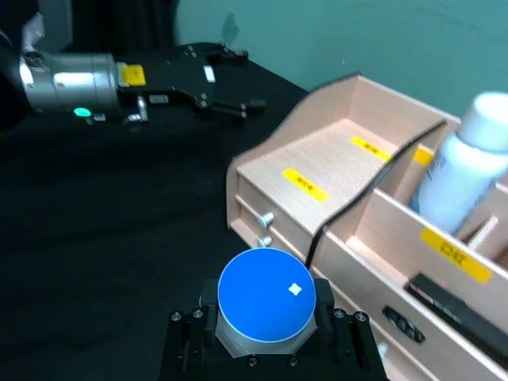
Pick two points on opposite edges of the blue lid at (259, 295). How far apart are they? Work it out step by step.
Physical size: about 4.5 cm
Edge pixels: (218, 295), (315, 295)
Size in pixels = 315 - 218 = 97 px
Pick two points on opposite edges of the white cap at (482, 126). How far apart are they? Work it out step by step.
Physical size: about 3.8 cm
Edge pixels: (482, 93), (482, 149)
Size in pixels = 149 - 93 = 56 px
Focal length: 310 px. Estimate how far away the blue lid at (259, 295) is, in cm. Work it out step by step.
Distance = focal length * physical size / size in pixels = 310 * 4.5 / 97 = 14.4 cm
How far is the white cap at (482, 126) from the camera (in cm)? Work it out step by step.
Distance = focal length * physical size / size in pixels = 310 * 3.8 / 56 = 21.0 cm
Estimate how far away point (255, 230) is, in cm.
33.6
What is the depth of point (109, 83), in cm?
29.5
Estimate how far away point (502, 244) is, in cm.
25.3
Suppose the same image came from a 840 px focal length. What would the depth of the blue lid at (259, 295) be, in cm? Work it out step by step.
Distance = focal length * physical size / size in pixels = 840 * 4.5 / 97 = 39.0 cm
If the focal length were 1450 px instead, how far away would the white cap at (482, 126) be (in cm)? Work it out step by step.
Distance = focal length * physical size / size in pixels = 1450 * 3.8 / 56 = 98.4 cm
